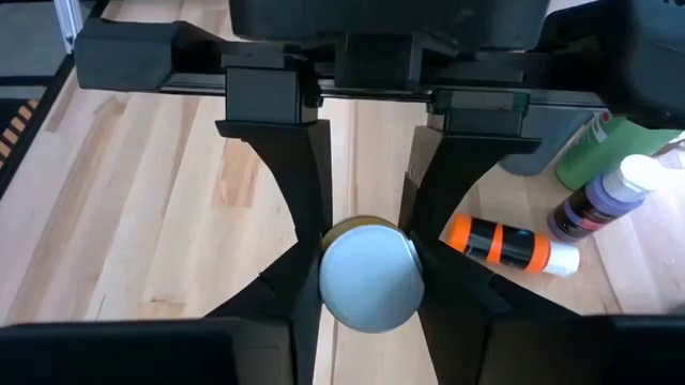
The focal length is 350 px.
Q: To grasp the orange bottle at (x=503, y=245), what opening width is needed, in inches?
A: 1.2 inches
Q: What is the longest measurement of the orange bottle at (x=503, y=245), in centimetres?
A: 10.0 centimetres
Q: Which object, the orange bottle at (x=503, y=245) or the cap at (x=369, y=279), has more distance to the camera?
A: The orange bottle
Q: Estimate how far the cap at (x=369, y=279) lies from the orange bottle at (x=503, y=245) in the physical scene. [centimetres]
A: 22.8 centimetres
